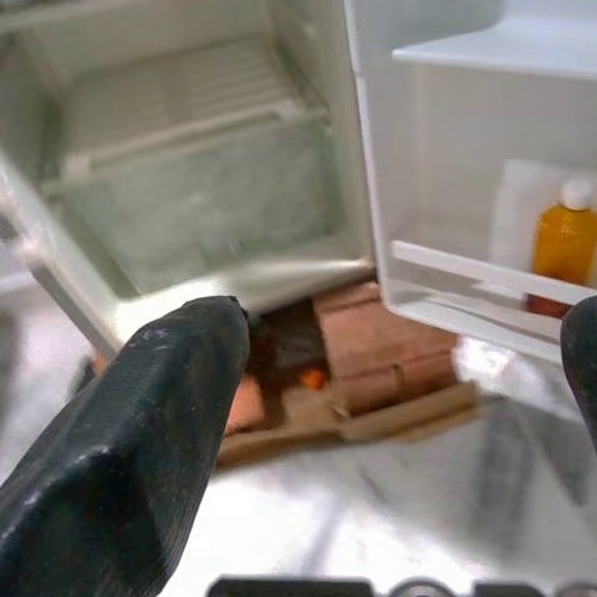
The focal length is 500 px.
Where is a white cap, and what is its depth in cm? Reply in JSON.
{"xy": [575, 192], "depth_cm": 50.3}
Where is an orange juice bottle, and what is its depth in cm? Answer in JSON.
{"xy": [570, 226], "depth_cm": 51.9}
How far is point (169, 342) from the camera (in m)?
0.073
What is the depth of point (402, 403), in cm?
86.7
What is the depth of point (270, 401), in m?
0.940
